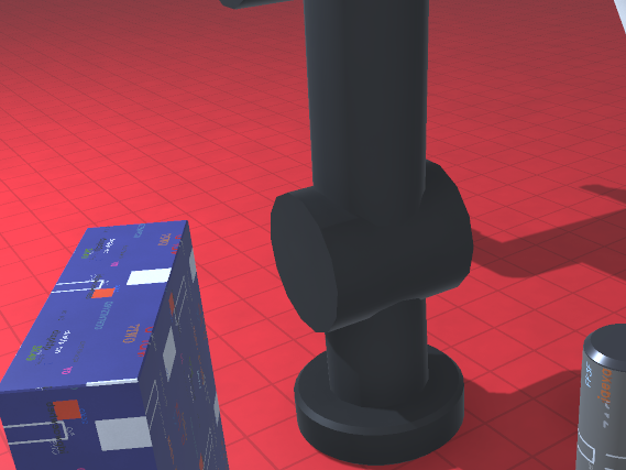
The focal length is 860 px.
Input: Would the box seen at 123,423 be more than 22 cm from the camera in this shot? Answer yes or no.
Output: Yes.
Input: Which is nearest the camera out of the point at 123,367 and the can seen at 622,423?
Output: The point at 123,367.
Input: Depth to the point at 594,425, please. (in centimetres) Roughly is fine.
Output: Around 52 cm.
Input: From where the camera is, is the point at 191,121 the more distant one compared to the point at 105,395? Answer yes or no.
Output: Yes.
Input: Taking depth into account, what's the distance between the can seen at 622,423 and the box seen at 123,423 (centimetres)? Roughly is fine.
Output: Around 30 cm.
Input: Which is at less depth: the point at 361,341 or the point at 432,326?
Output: The point at 361,341.
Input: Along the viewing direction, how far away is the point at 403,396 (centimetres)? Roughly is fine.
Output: Around 64 cm.
